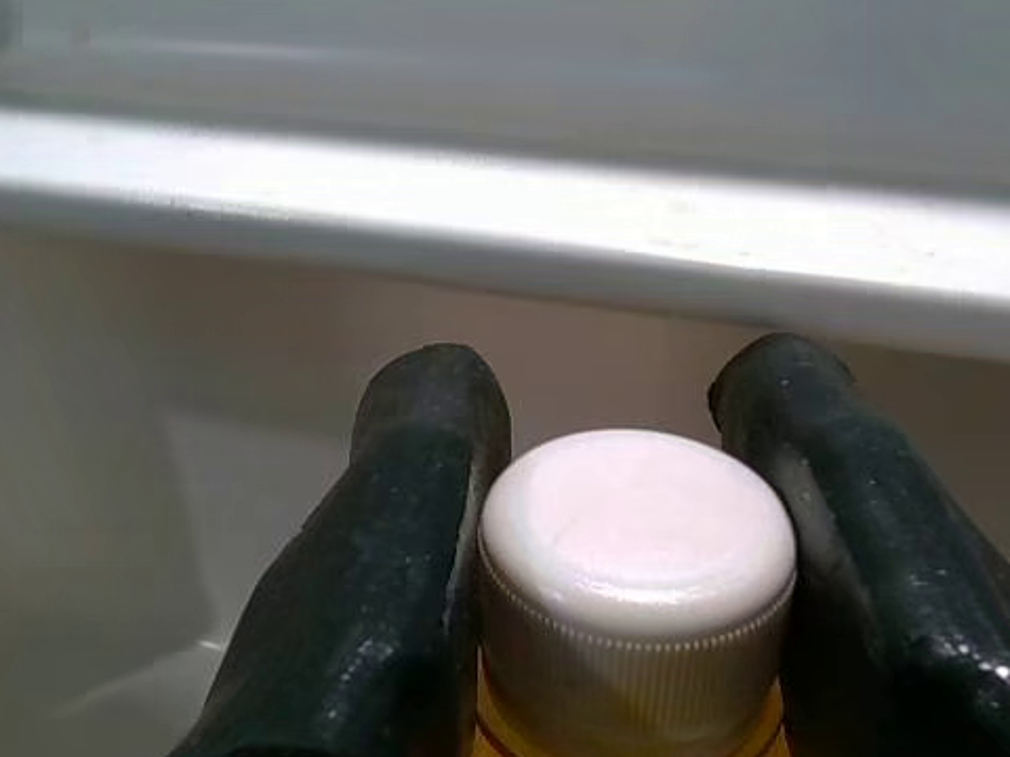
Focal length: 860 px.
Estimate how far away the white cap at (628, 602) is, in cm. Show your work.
Actual size ≈ 2.4 cm
Endpoints: (485, 602), (785, 602)
Size in pixels = 785 − 485 = 300 px
Distance = focal length × actual size / size in pixels = 860 × 2.4 / 300 = 6.9 cm
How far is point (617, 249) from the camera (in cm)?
10.7
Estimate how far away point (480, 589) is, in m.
0.068
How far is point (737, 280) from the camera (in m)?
0.104
